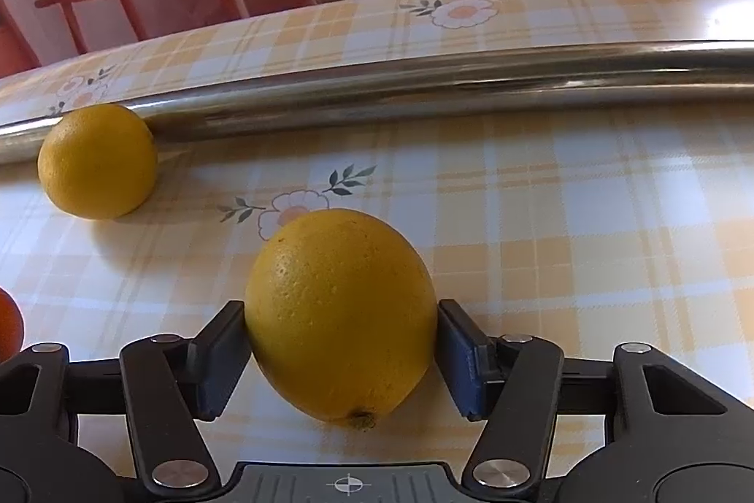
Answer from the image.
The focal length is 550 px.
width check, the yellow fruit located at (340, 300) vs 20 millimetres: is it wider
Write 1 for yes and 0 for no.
1
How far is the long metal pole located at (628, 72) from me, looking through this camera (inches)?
7.9 inches
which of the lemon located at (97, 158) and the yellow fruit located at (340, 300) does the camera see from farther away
the lemon
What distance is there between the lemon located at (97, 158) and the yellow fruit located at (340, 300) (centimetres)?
16.1 centimetres
